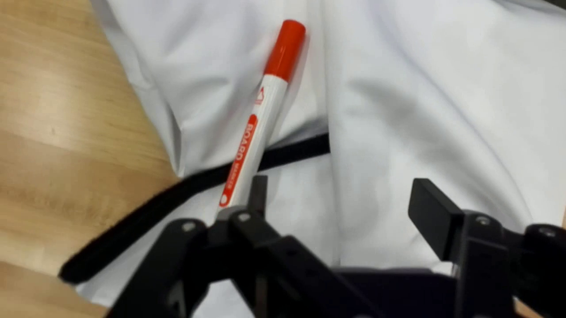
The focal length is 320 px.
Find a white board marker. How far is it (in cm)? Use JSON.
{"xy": [256, 128], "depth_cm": 20.5}
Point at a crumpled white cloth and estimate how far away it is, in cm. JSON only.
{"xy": [375, 110], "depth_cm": 19.4}
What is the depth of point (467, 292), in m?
0.08
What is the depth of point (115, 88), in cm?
23.4
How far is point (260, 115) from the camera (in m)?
0.21
